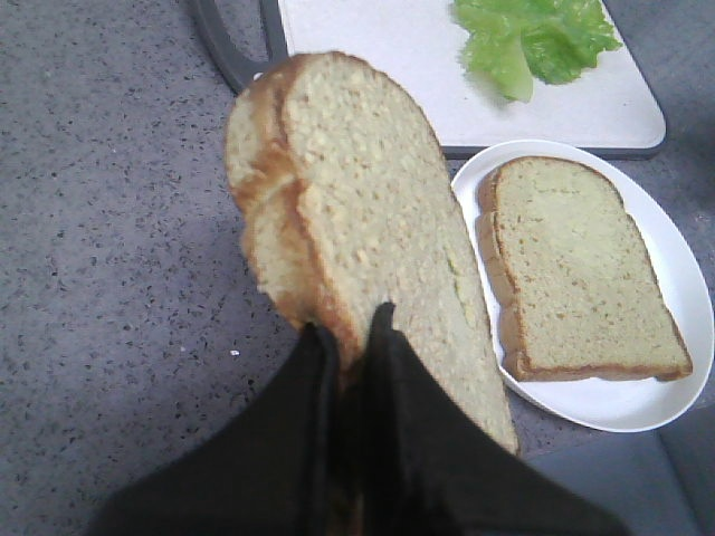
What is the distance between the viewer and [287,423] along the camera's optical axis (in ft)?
0.255

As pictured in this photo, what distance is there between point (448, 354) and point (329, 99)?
7.5cm

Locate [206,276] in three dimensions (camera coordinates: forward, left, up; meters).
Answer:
(0.271, 0.075, -0.016)

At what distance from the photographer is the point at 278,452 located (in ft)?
0.229

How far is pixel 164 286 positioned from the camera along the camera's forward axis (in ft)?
0.863

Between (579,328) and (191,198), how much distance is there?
22.0cm

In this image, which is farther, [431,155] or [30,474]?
[30,474]

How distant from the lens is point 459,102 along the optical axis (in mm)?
381

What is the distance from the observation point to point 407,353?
0.346 feet

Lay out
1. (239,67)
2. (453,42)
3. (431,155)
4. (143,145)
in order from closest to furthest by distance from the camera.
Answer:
(431,155) < (143,145) < (239,67) < (453,42)

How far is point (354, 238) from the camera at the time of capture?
0.413 feet

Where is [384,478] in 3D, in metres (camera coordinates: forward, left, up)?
(0.086, -0.004, -0.037)

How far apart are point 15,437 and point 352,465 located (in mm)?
176

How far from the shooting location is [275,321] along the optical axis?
273 mm

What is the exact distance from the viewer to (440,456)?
7.2cm

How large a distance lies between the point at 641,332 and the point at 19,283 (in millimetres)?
320

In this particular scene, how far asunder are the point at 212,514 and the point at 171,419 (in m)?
0.201

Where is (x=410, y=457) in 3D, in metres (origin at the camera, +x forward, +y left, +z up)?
(0.073, -0.007, -0.028)

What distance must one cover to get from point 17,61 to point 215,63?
10.4 centimetres

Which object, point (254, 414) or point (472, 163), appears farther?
point (472, 163)

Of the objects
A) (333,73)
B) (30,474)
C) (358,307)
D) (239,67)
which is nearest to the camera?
(358,307)

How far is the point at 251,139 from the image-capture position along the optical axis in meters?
0.121

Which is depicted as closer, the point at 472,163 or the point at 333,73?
the point at 333,73
